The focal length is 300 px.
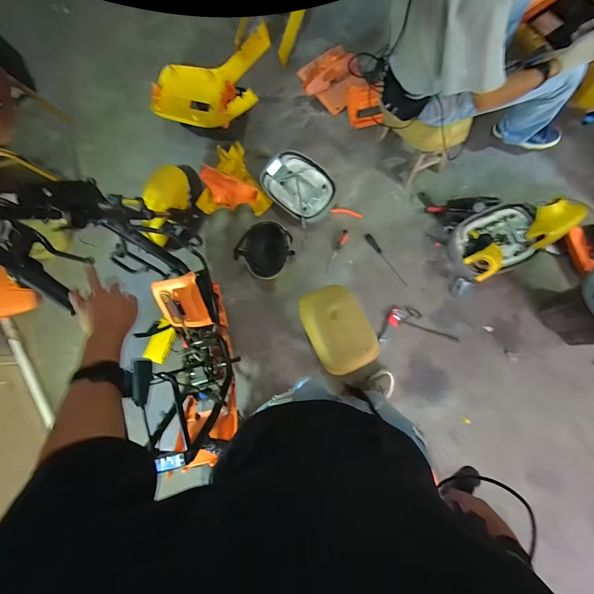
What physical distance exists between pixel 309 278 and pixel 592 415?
1291 mm

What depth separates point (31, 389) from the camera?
143.5cm

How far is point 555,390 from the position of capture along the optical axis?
4.187 feet

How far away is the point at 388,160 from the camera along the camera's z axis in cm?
151.8

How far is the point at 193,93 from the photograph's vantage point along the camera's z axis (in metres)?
1.548

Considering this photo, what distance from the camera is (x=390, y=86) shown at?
45.18 inches

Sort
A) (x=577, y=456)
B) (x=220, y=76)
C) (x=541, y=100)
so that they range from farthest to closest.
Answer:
(x=220, y=76), (x=577, y=456), (x=541, y=100)

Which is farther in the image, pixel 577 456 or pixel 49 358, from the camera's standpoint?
pixel 49 358

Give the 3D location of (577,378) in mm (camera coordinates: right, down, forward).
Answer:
(1183, 347, 1287)

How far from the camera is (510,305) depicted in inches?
51.71

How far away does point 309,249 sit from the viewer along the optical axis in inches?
59.73

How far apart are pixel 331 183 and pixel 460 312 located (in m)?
0.823

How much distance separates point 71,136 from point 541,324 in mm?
2522

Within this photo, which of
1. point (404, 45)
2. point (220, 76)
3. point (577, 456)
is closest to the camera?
point (404, 45)

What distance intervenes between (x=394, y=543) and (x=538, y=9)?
79.30 inches

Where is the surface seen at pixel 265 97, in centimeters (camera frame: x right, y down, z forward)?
(-17.2, -108.9, 170.6)

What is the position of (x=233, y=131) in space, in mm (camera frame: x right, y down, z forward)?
(-318, -828, 1550)

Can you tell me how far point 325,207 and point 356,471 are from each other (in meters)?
1.199

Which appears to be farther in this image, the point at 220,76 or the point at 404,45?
the point at 220,76

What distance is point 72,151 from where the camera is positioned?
1708mm

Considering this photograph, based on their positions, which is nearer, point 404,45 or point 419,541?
point 419,541

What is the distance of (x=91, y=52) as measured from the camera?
1809 mm

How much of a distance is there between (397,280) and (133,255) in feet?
3.659
